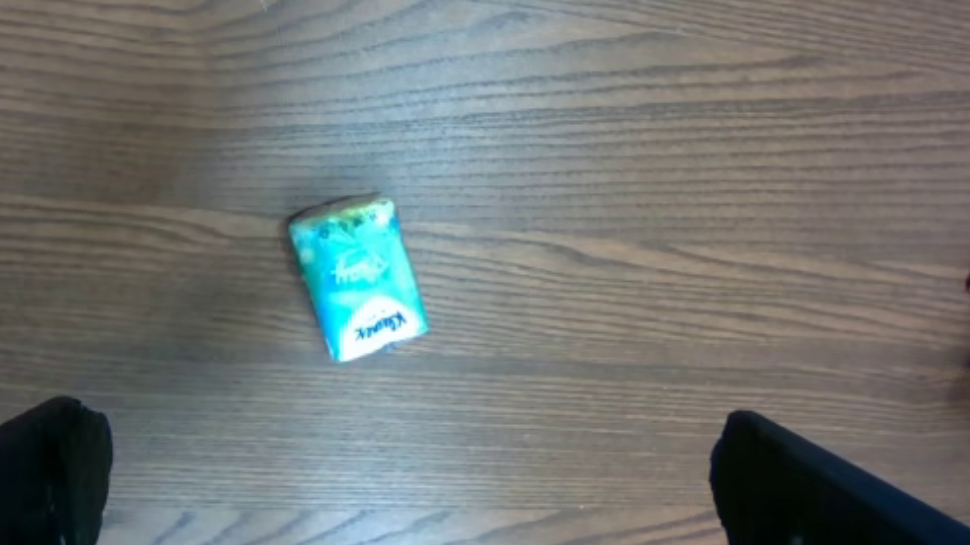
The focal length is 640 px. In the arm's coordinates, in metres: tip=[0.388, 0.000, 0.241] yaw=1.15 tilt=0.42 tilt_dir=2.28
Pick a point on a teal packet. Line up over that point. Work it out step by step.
Teal packet: pixel (348, 239)
Going straight down, the gripper lands at: (319, 248)
Offset right in the image ≈ 0.015 m
Offset up in the image ≈ 0.004 m
Image right, in the arm's axes = (cos(yaw), sin(yaw)) = (cos(1.15), sin(1.15)) = (0.408, 0.913)
Image up, in the arm's axes = (-sin(yaw), cos(yaw)) = (-0.913, 0.408)
Move = offset right * image right + offset up * image up = 0.015 * (0.408, 0.913) + 0.004 * (-0.913, 0.408) = (0.002, 0.015) m
Goal = tip + move = (0.388, 0.000) + (0.002, 0.015) = (0.390, 0.015) m
Distance to move = sqrt(0.002^2 + 0.015^2) = 0.015 m
Already lined up (within 0.02 m)? 0.015 < 0.02, so yes
